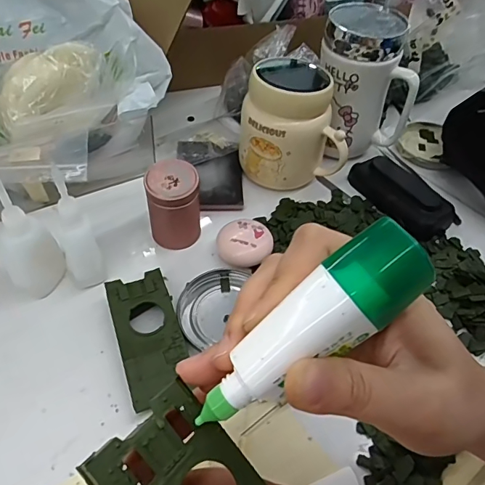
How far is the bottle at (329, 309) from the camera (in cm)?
15.6
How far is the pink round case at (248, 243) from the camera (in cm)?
38.8
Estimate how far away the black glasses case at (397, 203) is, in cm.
44.7
